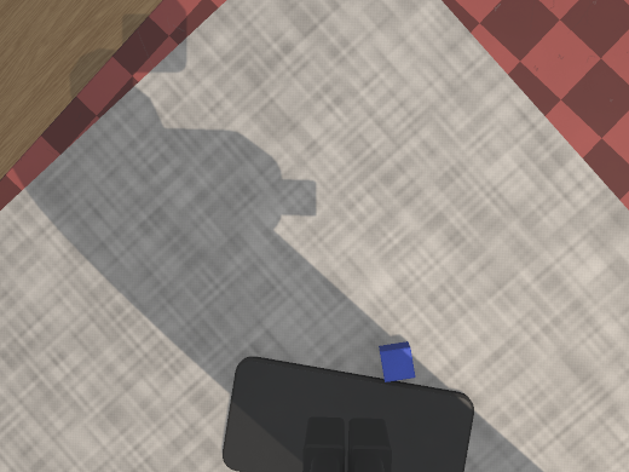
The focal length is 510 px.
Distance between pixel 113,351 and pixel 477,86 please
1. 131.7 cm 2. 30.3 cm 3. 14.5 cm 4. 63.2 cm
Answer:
2
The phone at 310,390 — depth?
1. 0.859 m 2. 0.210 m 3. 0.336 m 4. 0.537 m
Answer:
3
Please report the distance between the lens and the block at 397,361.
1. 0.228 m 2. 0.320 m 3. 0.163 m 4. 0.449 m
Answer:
2
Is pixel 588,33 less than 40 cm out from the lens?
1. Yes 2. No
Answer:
1
